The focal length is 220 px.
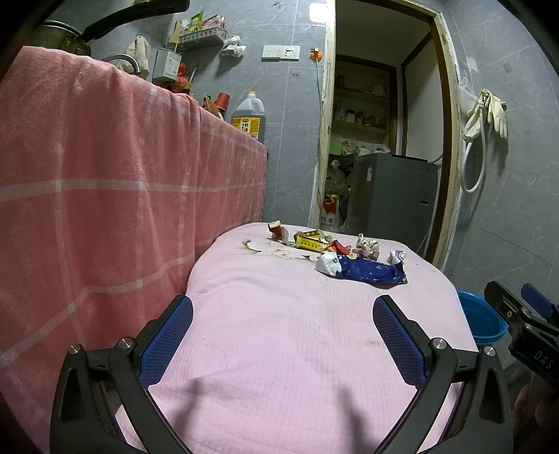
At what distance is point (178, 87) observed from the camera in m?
0.744

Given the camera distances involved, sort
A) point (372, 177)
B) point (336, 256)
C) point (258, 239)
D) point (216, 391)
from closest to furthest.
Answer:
point (216, 391), point (336, 256), point (258, 239), point (372, 177)

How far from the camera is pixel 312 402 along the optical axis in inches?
4.69

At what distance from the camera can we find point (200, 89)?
80.7 cm

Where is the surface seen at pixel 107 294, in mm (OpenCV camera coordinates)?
(-176, 60, 159)

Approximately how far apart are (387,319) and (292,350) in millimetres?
108

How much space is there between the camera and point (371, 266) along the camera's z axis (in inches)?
11.38

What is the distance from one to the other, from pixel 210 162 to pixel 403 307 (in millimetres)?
384

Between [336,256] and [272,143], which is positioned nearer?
[336,256]

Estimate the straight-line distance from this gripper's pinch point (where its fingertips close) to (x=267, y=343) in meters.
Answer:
0.078

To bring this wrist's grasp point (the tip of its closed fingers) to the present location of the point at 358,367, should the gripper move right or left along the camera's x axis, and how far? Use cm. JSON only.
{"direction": "right", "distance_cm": 6.7}

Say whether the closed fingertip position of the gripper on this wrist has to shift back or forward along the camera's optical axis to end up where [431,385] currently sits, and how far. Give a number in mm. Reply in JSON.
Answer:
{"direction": "back", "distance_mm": 88}

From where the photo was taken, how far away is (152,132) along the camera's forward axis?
0.185 meters

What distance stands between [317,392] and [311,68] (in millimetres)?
1056

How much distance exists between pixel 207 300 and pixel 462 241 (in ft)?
3.918

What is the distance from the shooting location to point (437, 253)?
908mm

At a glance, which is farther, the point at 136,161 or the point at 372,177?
the point at 372,177

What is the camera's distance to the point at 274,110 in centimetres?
80.7

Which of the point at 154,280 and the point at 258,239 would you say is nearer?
the point at 154,280

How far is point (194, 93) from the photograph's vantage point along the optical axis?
0.818 meters

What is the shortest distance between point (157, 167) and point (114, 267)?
12.3 cm

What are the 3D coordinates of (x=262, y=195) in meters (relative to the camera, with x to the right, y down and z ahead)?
(-0.070, -0.153, 0.800)

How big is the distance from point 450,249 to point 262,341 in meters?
1.120

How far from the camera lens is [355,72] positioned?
1.708 meters

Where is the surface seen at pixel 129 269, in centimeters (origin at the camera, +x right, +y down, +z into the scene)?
(-16.0, 3.6, 18.4)

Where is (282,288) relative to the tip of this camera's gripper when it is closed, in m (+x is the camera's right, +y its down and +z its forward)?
(0.003, 0.031, 0.131)

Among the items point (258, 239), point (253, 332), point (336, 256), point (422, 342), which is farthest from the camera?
point (258, 239)
